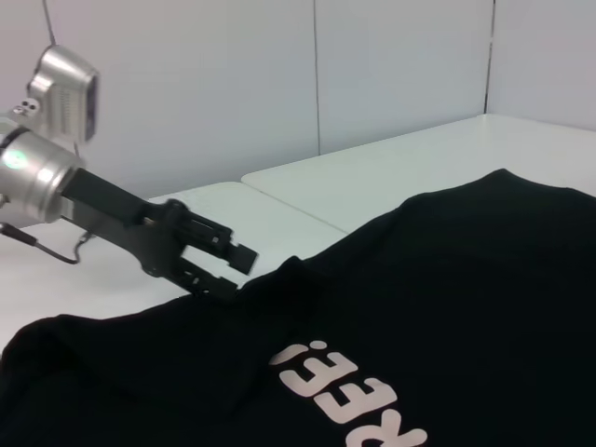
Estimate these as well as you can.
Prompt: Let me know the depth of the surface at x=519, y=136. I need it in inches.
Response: 39.4 inches

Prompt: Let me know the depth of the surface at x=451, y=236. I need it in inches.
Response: 24.7 inches

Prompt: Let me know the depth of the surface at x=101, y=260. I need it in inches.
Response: 24.7 inches

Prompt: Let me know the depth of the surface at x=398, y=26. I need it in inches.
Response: 39.4 inches

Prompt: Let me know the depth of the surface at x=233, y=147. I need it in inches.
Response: 36.1 inches

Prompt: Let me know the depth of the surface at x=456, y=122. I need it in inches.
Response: 44.2 inches

